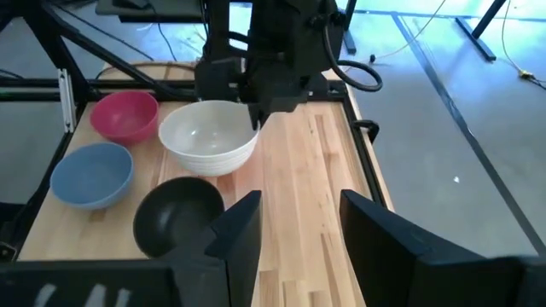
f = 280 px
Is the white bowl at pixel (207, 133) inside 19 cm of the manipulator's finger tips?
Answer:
no
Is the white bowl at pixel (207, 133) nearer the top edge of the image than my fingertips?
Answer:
yes
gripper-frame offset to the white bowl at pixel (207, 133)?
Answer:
12.8 cm left, 7.5 cm down, 34.7 cm forward
